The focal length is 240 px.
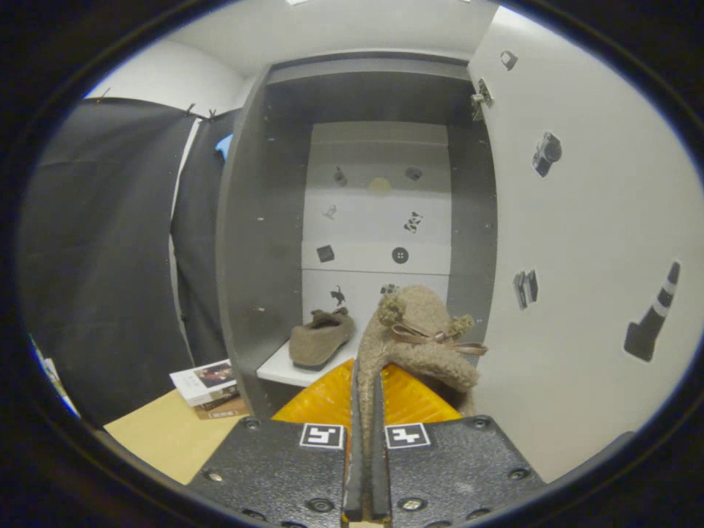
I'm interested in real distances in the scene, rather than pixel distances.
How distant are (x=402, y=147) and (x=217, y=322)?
0.979 meters

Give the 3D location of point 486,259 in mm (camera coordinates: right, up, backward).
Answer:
(186, 8, -290)

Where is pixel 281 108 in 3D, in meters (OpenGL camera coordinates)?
(-0.142, 0.350, -0.350)

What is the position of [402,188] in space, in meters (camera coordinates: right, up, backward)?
(0.115, 0.203, -0.516)

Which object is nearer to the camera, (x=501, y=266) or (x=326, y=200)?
(x=501, y=266)

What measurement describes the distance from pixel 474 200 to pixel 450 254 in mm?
199

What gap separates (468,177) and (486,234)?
15.0 cm

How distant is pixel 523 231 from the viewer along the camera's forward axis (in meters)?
0.188

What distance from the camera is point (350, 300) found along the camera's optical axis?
0.543m

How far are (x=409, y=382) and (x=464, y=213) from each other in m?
0.385

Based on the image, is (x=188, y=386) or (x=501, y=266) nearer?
(x=501, y=266)

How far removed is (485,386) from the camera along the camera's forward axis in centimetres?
22.2

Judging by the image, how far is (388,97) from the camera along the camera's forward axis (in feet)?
1.180

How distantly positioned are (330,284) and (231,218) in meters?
0.314

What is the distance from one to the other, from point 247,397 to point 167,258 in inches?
34.84

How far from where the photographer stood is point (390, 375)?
0.117 metres

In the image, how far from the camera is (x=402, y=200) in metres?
0.518

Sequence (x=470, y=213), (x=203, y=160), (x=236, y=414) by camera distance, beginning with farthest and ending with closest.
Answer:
(x=203, y=160), (x=236, y=414), (x=470, y=213)

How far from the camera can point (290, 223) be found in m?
0.478

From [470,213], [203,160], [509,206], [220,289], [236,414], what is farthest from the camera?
[203,160]

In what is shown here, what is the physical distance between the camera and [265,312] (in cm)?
37.6

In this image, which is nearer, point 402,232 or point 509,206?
point 509,206

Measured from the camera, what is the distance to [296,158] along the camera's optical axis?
46.8 centimetres
